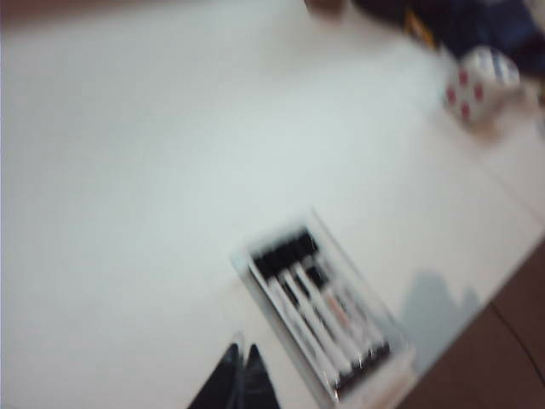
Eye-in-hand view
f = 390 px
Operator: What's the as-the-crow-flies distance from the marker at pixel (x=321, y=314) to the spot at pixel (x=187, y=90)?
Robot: approx 0.329 metres
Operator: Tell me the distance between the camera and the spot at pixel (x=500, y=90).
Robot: 0.575 metres from the camera.
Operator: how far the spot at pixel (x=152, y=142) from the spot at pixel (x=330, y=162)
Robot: Around 0.223 metres, point to point.
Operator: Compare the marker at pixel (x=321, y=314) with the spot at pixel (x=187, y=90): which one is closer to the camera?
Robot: The marker at pixel (x=321, y=314) is closest.
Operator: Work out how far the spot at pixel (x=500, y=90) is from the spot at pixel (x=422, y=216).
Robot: 0.245 metres or so.
